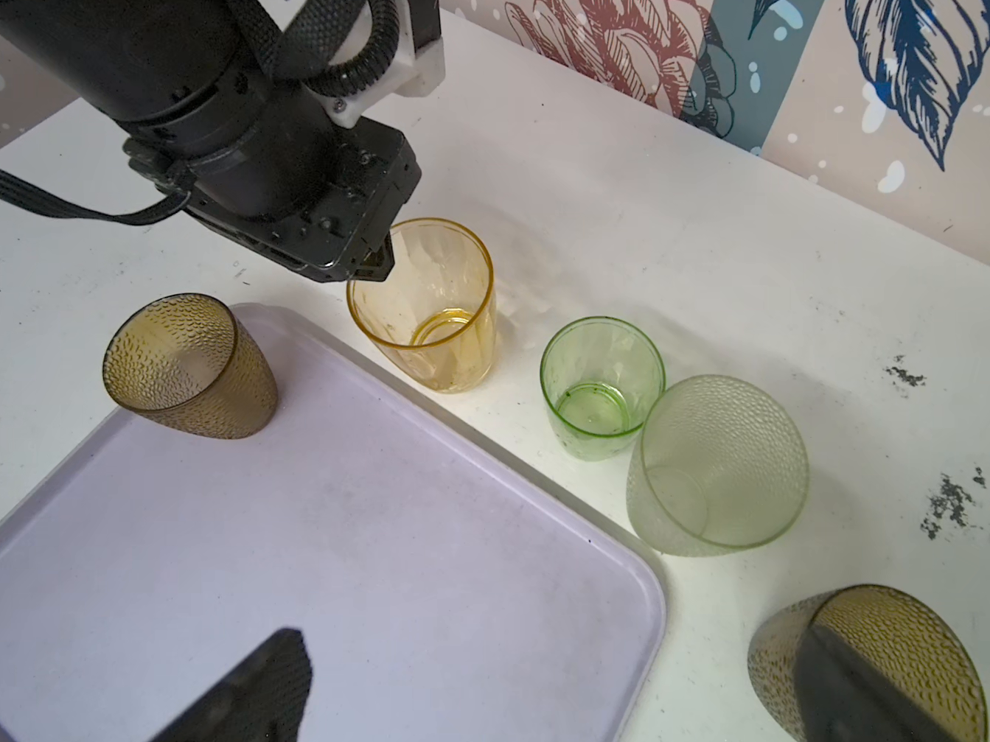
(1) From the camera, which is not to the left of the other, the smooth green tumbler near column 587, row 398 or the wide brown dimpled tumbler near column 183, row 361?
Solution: the smooth green tumbler
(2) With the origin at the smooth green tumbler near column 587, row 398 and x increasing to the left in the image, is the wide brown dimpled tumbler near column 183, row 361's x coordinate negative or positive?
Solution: positive
